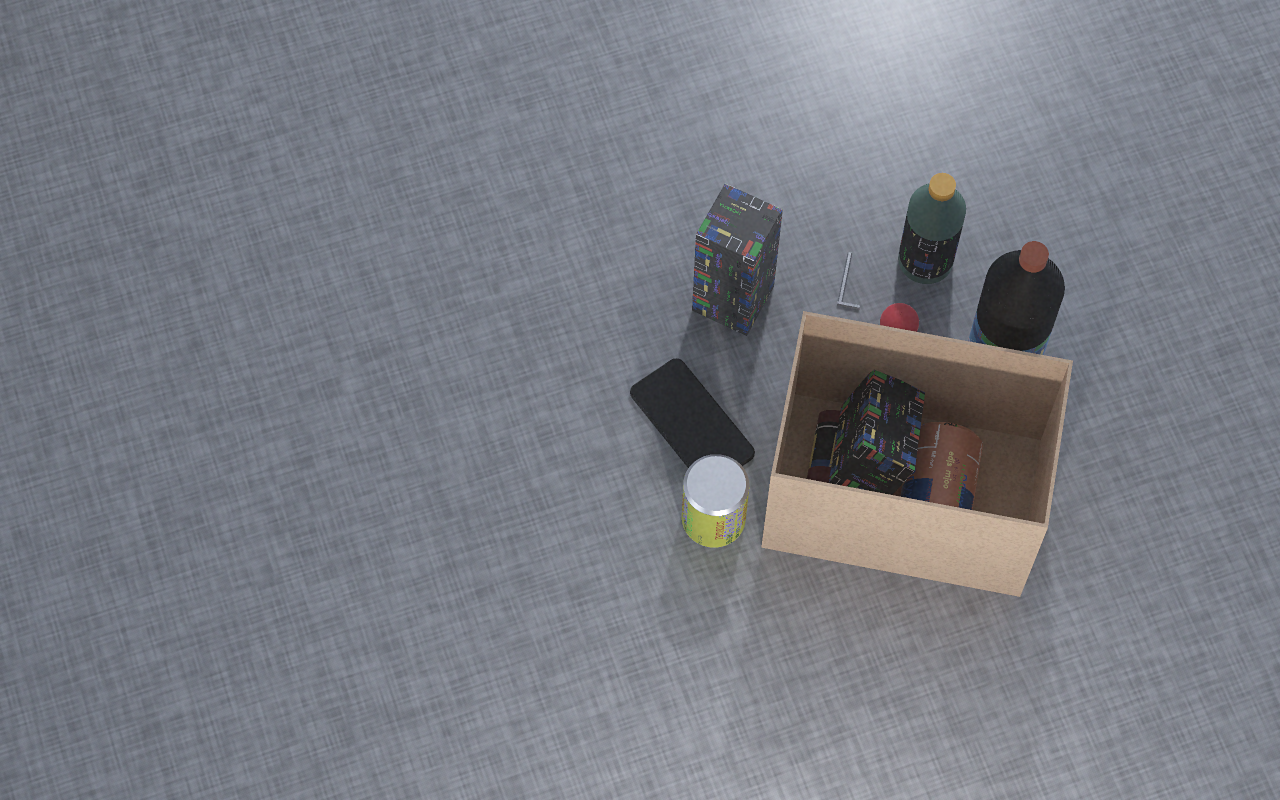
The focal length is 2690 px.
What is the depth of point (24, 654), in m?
3.033
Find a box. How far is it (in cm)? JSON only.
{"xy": [736, 259], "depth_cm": 303.1}
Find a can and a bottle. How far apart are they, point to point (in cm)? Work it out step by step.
Can: pixel (715, 500), depth ≈ 299.3 cm
Bottle: pixel (1019, 301), depth ≈ 293.3 cm
Offset across the image ≈ 39.6 cm
Depth offset = 299.3 - 293.3 = 6.0 cm
Distance = √(offset across the image² + depth offset²) = √(39.6² + 6.0²) = 40.1 cm
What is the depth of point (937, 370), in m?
3.026
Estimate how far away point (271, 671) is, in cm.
302.6
